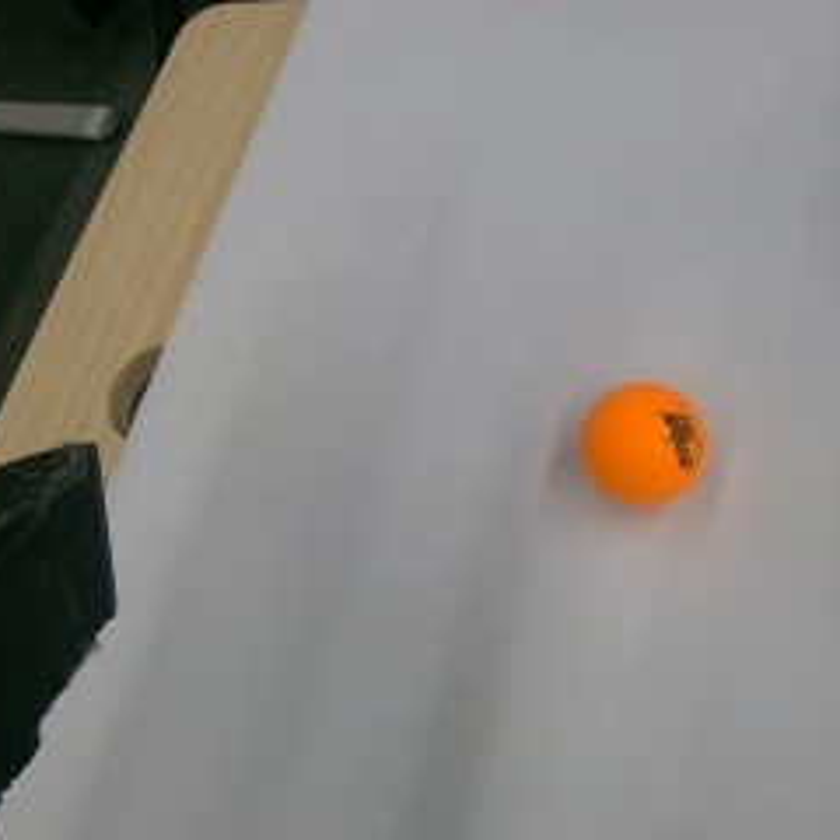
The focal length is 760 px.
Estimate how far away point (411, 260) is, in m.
0.325
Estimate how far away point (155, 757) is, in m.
0.272
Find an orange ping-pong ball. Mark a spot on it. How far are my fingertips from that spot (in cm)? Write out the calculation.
Where the fingertips would meet: at (477, 470), depth: about 11.4 cm
Orange ping-pong ball: at (642, 446), depth: about 23.1 cm
Ahead = object depth - fingertip depth = 23.1 - 11.4 = 11.7 cm
Right of the fingertips: about 6.0 cm
Down from the fingertips: about 0.0 cm
Distance = sqrt(ahead^2 + right^2 + down^2) = sqrt(11.7^2 + 6.0^2 + 0.0^2) = 13.1 cm
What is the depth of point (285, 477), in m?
0.301
